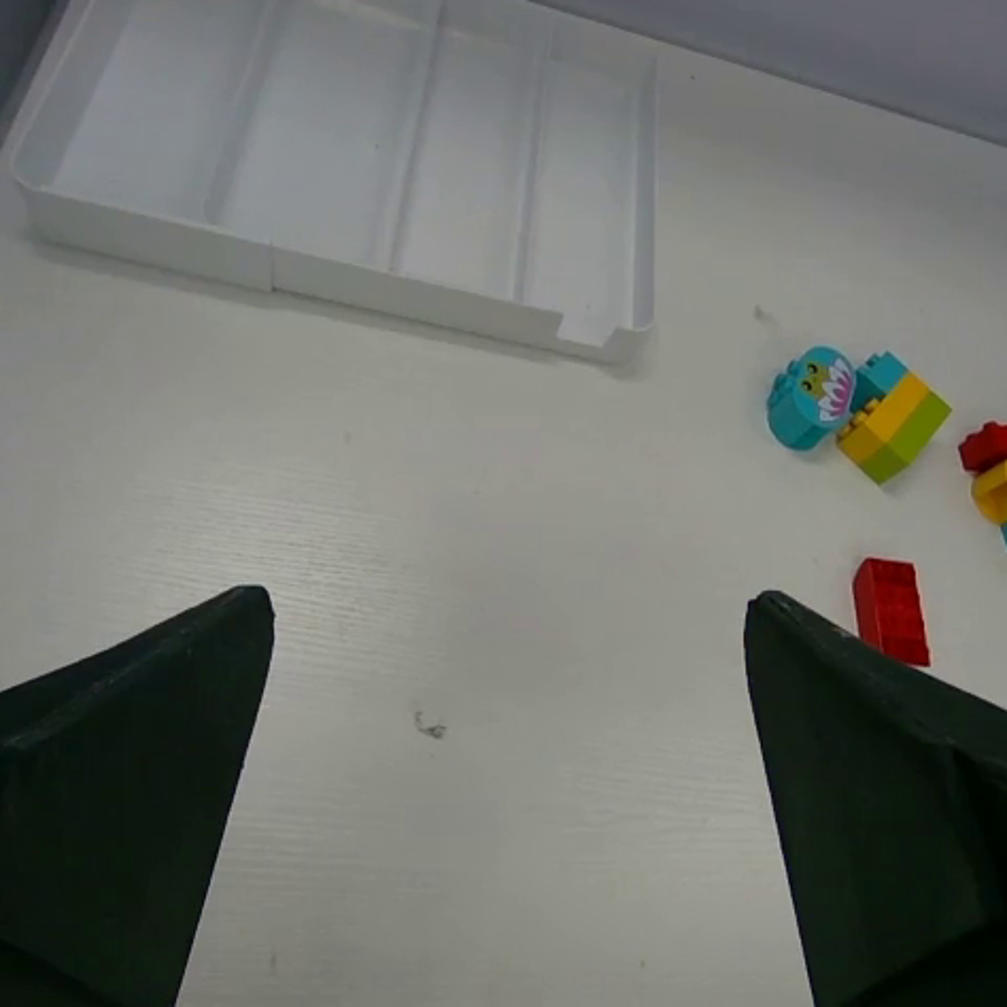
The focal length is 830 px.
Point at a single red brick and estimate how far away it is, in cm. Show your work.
Position in the image: (891, 608)
Endpoints: (857, 618), (920, 608)
Size in pixels = √((920 − 857)² + (618 − 608)²) = 64 px
Actual size ≈ 3.6 cm
Depth = focal length × actual size / size in pixels = 830 × 3.6 / 64 = 46.7 cm
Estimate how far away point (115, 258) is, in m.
0.457
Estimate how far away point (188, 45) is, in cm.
52.8
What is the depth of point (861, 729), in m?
0.095
